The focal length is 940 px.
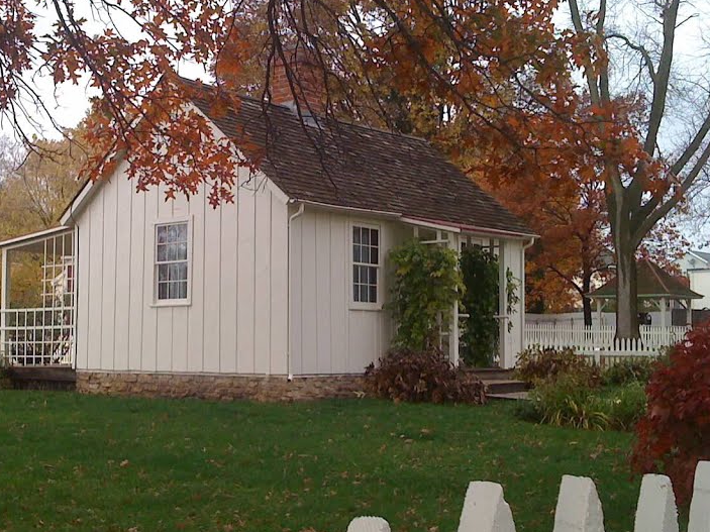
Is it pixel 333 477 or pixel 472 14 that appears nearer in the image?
pixel 472 14

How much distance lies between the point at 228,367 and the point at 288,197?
303 centimetres

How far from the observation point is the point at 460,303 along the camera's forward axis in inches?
680

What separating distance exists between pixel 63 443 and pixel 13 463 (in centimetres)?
120

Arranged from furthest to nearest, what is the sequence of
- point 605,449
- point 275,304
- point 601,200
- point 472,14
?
1. point 601,200
2. point 275,304
3. point 605,449
4. point 472,14

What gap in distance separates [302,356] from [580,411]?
471cm

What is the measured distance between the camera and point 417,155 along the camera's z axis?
20.5 meters

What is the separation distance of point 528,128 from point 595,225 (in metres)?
30.4

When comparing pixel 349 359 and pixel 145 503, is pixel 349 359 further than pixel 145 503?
Yes

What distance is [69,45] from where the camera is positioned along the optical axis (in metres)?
7.03

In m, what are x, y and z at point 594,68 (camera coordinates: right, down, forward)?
(1.69, -1.40, 6.83)

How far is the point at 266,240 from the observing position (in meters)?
15.3

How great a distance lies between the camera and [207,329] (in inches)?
626

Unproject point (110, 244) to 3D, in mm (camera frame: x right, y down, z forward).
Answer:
(-4632, -404, 17598)

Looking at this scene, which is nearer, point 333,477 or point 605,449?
point 333,477

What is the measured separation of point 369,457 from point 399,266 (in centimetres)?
780

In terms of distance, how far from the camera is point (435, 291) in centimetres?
1595

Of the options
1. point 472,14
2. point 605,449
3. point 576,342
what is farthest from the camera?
point 576,342

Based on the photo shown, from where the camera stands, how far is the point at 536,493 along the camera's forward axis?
7.47m

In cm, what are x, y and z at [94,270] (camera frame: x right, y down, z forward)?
(-504, 8, 1792)

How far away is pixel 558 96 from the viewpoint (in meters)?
6.57

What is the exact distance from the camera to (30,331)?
22.4m

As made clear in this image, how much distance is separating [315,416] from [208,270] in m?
4.47
